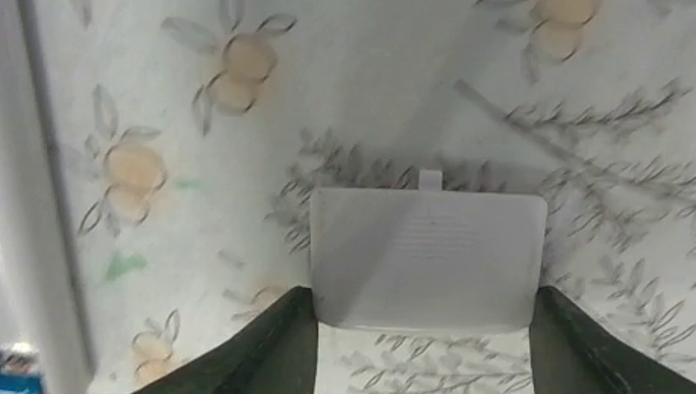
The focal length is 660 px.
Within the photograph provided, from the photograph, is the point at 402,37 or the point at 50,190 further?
the point at 50,190

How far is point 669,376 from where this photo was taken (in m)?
0.087

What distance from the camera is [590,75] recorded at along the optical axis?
0.397 ft

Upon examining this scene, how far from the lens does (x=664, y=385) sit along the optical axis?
83 mm

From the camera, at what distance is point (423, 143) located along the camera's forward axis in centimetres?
13.3

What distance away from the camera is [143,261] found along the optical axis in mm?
158

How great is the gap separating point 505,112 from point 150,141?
2.88 inches

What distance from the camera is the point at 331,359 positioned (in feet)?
0.544

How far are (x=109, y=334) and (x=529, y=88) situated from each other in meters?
0.119

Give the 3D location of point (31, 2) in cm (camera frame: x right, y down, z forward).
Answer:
(-5.8, -3.6, 13.1)

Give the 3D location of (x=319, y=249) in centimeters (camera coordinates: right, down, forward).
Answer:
(-0.6, 1.1, 13.9)

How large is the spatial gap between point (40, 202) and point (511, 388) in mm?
118

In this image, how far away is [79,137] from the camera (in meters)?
0.144

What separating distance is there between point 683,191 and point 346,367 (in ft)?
0.298

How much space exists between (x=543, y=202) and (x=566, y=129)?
1.5cm

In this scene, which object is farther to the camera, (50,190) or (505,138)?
(50,190)

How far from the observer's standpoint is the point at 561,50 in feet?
0.393

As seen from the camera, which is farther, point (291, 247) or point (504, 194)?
point (291, 247)

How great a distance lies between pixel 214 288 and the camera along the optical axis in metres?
0.159

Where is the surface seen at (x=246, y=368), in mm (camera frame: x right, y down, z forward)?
(-15, 25, 97)

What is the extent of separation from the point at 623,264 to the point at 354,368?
7.1cm
